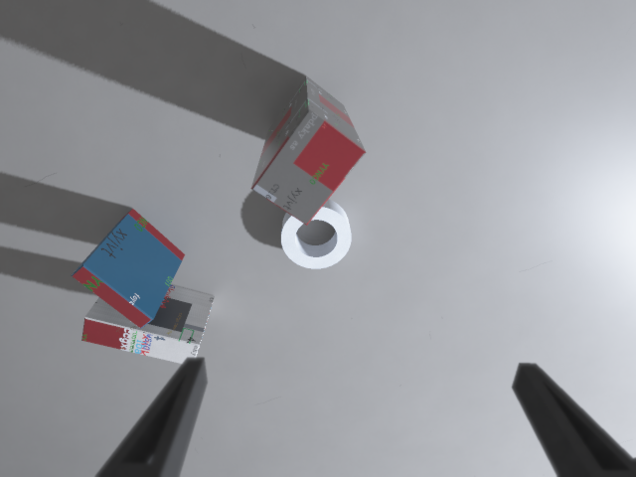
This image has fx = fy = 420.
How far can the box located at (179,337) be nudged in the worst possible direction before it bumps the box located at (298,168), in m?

0.145 m

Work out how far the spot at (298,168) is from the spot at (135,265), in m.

0.156 m

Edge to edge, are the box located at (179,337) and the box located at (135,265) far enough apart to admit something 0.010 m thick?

yes

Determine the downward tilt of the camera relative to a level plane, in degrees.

62 degrees

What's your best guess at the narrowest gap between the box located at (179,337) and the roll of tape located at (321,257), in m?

0.081 m

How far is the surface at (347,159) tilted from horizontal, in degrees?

0 degrees

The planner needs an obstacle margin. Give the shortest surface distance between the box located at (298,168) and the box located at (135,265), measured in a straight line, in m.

0.119 m

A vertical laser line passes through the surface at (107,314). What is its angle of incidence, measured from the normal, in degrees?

90 degrees

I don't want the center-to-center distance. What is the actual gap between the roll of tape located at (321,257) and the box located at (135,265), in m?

0.081 m

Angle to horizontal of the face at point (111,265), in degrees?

90 degrees

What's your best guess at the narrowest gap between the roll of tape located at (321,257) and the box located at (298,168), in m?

0.032 m

